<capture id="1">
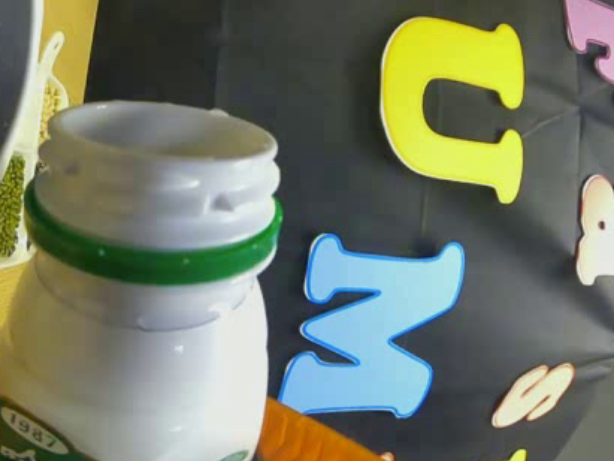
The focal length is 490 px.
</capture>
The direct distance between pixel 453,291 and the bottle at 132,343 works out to 84.4 cm.
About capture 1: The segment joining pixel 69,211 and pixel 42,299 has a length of 2.0 cm.
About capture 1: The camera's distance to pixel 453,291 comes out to 85.7 cm.
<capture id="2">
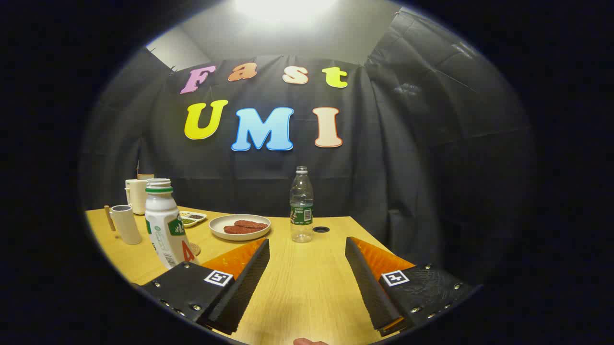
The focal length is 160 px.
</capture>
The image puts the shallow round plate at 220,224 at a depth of 45.2 cm.
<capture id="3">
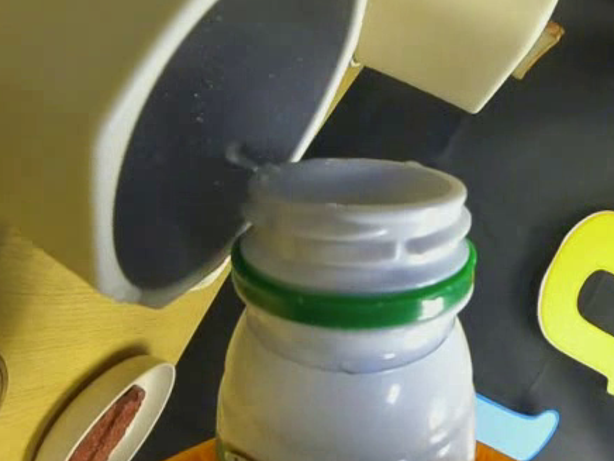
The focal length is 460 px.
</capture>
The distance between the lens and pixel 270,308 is 7.7 cm.
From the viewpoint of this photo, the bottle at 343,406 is 7.6 cm away.
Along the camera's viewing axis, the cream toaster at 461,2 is 37.0 cm out.
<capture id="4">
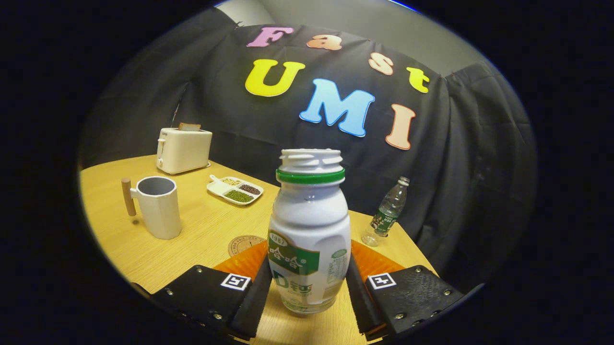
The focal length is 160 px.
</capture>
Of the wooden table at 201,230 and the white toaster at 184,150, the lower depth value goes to the wooden table.
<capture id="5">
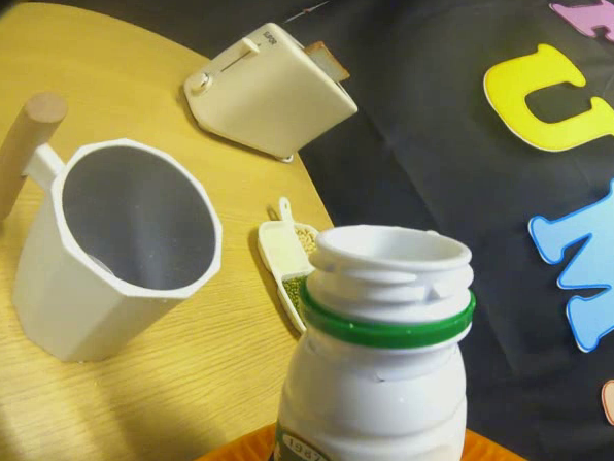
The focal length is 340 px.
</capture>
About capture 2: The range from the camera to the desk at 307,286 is 19.0 cm.
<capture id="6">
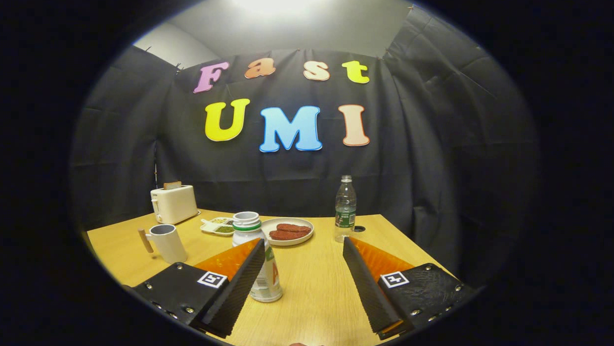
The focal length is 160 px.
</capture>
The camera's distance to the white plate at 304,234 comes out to 47.0 cm.
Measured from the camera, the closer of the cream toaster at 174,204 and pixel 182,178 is the cream toaster at 174,204.
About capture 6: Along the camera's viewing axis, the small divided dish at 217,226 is 51.7 cm out.
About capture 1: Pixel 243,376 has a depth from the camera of 9.1 cm.
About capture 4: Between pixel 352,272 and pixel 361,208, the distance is 76.6 cm.
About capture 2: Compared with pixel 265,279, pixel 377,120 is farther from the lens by 59.1 cm.
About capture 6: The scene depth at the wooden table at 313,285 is 24.0 cm.
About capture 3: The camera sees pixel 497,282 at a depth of 74.1 cm.
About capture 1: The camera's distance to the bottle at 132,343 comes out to 7.4 cm.
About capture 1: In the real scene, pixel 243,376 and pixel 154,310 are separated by 2.8 cm, point to point.
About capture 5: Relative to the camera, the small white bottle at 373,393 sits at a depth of 6.8 cm.
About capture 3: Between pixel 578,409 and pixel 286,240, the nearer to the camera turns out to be pixel 286,240.
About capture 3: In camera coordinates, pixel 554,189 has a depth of 76.6 cm.
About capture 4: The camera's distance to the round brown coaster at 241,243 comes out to 24.6 cm.
